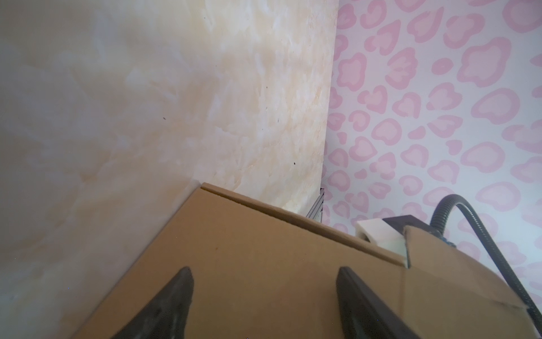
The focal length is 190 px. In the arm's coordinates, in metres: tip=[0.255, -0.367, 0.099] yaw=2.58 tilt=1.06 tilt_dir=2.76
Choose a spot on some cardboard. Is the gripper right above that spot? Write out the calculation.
Cardboard: at (224, 243)
Going straight down, the gripper lands at: (151, 225)
Gap right in the picture ≈ 0.018 m
Gap up in the picture ≈ -0.006 m
Picture right, in the arm's axes = (cos(yaw), sin(yaw)) = (cos(2.58), sin(2.58)) = (-0.846, 0.533)
Picture up, in the arm's axes = (-sin(yaw), cos(yaw)) = (-0.533, -0.846)
Move = gap right × picture right + gap up × picture up = 0.018 × (-0.846, 0.533) + (-0.006) × (-0.533, -0.846) = (-0.012, 0.015) m
New position = tip + move = (0.255, -0.367) + (-0.012, 0.015) = (0.243, -0.352) m
Length of the move = √((-0.012)² + 0.015²) = 0.019 m
Lined up (within 0.02 m)? 0.019 < 0.02, so yes
